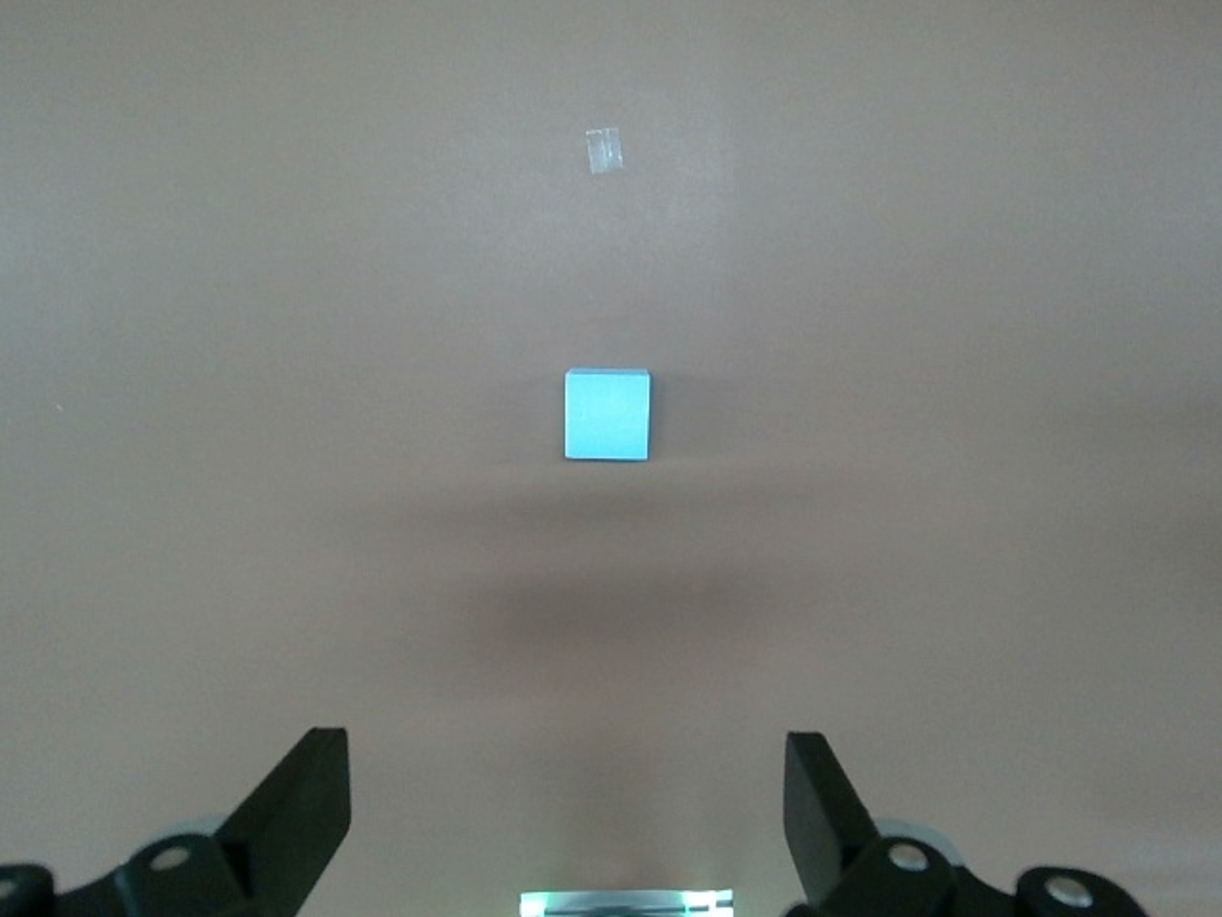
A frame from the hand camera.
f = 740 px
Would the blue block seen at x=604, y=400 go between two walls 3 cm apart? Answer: No
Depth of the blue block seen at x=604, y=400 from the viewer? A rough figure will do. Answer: 53 cm
